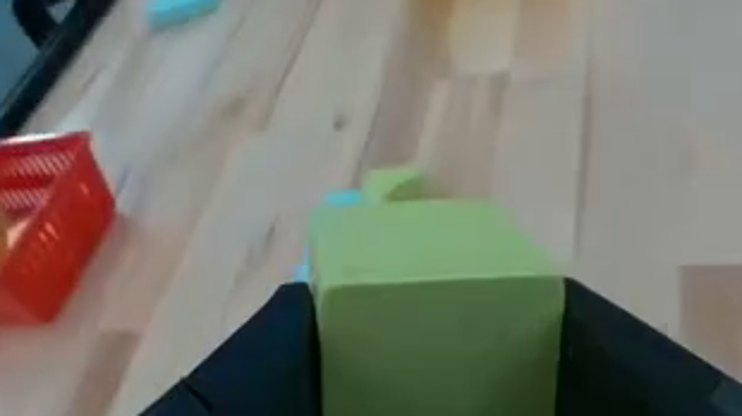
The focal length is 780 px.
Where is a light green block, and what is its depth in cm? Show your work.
Pixel: (432, 343)
Endpoints: (320, 335), (561, 320)
Span in the image = sqrt((561 - 320)^2 + (335 - 320)^2) = 241 px
Physical span: about 2.8 cm
Distance = focal length * physical span / span in the image = 780 * 2.8 / 241 = 9.1 cm
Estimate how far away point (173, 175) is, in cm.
50.0
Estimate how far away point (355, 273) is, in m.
0.091
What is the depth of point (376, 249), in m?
0.099
